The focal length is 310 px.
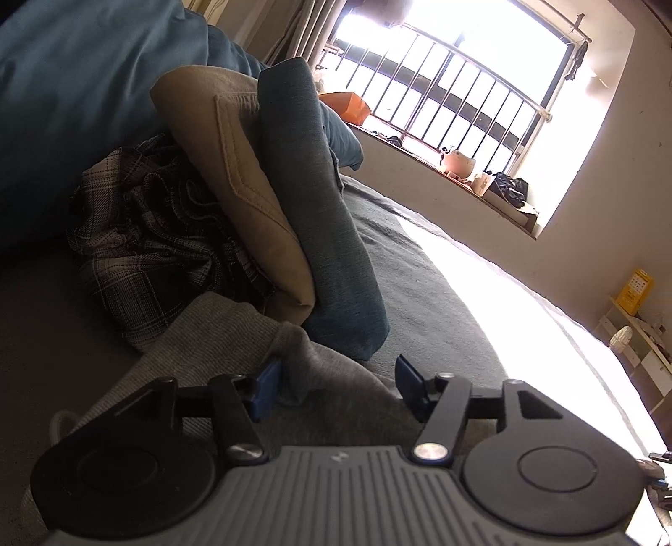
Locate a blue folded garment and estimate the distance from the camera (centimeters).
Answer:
(331, 235), 18.1 centimeters

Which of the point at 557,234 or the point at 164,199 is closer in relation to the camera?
the point at 164,199

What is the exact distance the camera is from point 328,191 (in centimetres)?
17.5

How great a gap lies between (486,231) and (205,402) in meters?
1.639

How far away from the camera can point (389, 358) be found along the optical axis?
265mm

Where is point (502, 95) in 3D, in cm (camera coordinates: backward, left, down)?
(-175.3, -118.8, -139.1)

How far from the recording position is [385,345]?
279 mm

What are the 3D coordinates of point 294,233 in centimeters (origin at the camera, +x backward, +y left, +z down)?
(-17.7, 2.6, -3.0)

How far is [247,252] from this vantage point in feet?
0.563

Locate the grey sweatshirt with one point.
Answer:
(235, 332)

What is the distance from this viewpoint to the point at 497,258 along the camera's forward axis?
1506 millimetres

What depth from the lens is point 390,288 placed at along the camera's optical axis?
1.259 ft

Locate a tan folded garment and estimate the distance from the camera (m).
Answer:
[248, 190], 0.158 m

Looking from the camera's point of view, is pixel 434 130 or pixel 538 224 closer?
pixel 538 224

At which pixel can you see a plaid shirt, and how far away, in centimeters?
(146, 252), 15.1 centimeters

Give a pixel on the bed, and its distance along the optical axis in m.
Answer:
(420, 294), 0.408 m

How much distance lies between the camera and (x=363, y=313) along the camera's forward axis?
0.671ft

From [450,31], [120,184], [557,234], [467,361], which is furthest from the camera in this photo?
[450,31]

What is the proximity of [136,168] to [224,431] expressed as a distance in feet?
0.553

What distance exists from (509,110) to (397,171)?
124.5 centimetres

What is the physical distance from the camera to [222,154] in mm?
149

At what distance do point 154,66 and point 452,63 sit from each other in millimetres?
2292
